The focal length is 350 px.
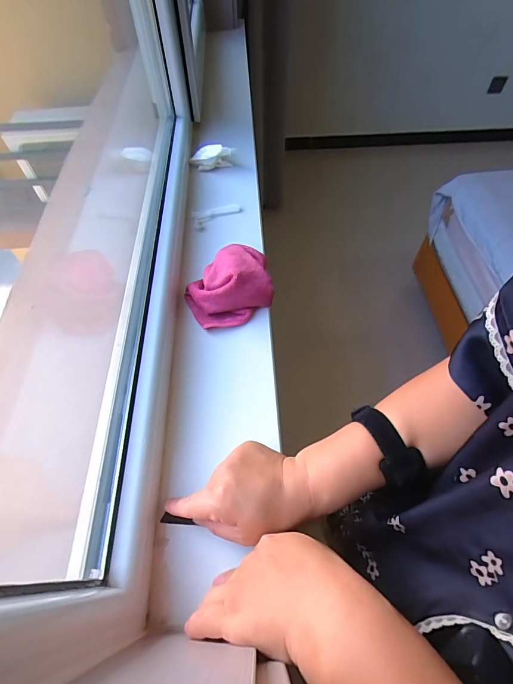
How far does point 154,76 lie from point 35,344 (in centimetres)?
53.6

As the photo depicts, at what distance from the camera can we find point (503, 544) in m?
0.226

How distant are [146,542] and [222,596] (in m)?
0.113

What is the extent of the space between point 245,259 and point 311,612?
15.32 inches

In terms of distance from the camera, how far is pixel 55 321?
0.473 metres

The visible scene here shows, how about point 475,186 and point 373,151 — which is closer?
point 475,186

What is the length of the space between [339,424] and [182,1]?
2.403 metres

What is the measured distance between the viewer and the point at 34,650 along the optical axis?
0.158 m

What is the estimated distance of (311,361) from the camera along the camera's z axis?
2443 mm

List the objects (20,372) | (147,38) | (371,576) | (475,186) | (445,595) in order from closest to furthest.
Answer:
1. (445,595)
2. (371,576)
3. (20,372)
4. (147,38)
5. (475,186)

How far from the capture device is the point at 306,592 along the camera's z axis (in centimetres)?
21.5

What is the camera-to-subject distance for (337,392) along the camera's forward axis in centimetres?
252.7

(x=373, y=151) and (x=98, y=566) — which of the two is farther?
(x=373, y=151)

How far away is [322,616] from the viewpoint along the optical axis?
7.89 inches

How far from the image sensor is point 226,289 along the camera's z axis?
1.464 feet

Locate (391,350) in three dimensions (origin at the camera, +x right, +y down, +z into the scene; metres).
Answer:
(0.911, 0.054, 2.366)

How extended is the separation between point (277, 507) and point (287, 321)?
79.03 inches

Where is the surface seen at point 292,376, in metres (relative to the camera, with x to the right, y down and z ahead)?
(0.253, 0.240, 2.455)

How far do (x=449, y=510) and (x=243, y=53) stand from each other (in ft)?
4.030

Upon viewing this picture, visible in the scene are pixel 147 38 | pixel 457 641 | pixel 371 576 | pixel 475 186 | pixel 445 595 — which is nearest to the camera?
pixel 457 641

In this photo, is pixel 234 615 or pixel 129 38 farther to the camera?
pixel 129 38

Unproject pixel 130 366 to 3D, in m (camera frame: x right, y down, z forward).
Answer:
(-0.142, 0.027, 0.394)

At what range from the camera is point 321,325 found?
230.1 centimetres
